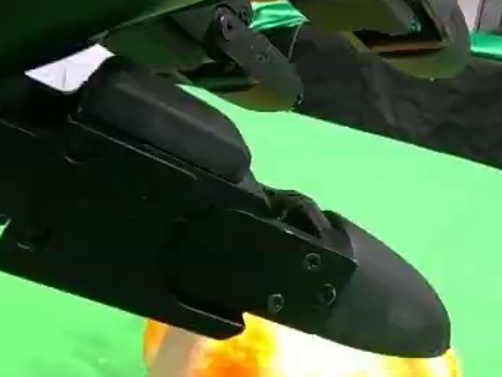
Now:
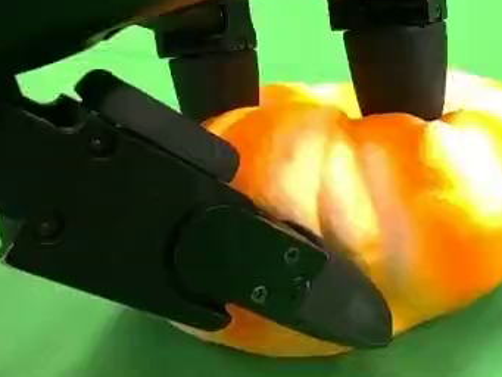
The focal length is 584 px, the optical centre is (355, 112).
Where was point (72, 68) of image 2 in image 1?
hidden
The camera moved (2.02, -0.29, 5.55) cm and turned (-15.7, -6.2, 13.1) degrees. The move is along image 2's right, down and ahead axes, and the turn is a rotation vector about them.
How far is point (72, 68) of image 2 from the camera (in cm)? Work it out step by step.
Same point in image 1: hidden, so can't triangulate
Estimated depth ≈ 34.4 cm
